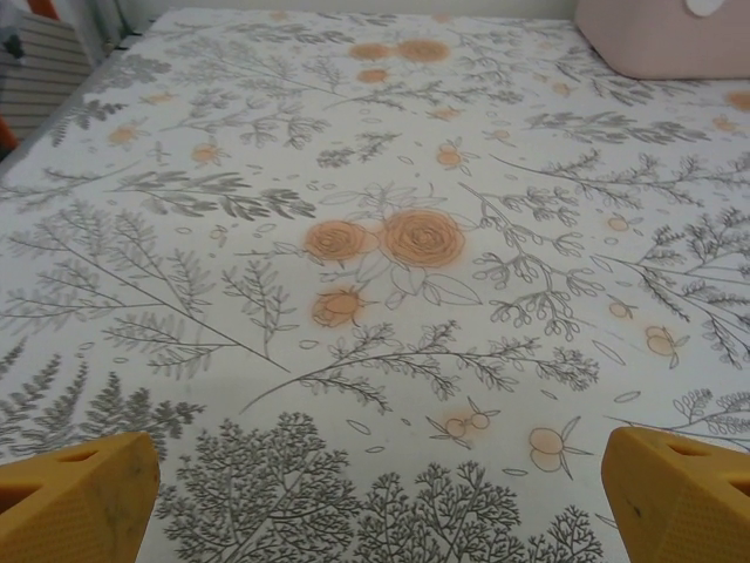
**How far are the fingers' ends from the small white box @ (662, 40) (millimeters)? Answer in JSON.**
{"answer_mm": 334}

